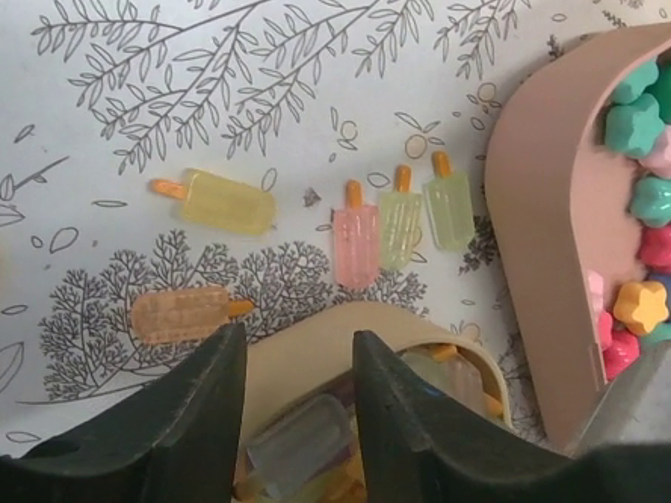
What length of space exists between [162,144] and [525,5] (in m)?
0.133

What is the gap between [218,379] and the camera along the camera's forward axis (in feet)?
0.361

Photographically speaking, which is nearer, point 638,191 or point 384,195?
point 384,195

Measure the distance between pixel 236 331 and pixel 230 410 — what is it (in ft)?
0.070

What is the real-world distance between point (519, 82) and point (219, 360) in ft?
0.507

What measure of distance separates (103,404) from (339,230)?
0.289 ft

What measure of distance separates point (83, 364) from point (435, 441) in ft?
0.385

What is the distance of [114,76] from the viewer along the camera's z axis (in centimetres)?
14.7

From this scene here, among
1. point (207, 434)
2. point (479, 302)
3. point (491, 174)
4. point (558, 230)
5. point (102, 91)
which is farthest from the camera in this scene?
point (479, 302)

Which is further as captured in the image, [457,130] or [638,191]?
[638,191]

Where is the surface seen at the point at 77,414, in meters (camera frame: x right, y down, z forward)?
(-0.073, 0.046, 0.163)

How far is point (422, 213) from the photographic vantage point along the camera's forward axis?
20.6cm

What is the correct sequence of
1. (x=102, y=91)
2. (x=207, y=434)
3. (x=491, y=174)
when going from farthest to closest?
(x=491, y=174), (x=102, y=91), (x=207, y=434)

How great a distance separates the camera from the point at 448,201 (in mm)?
207

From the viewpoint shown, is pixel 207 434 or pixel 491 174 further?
pixel 491 174

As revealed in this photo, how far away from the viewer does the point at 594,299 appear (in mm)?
247

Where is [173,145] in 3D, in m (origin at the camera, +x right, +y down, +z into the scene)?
(-0.044, -0.028, 0.159)

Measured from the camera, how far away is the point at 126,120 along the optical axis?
0.151 metres

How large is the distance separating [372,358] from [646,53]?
12.9 cm

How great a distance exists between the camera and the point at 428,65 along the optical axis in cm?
19.3

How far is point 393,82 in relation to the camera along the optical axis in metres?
0.188

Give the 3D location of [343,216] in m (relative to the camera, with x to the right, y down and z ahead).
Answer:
(0.002, -0.011, 0.189)

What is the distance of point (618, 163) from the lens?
9.62 inches
